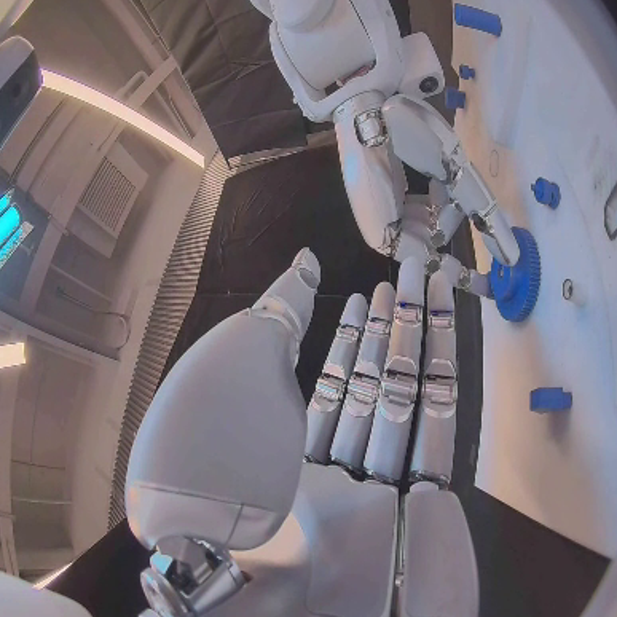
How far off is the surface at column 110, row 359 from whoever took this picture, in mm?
About 1115 millimeters
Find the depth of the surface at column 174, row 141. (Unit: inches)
About 51.9 inches
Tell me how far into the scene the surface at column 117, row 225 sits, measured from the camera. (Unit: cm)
About 129.3 centimeters
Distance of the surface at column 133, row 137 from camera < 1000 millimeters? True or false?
False
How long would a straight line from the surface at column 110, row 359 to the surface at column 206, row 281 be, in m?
About 0.937 meters
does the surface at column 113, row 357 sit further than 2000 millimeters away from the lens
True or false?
False
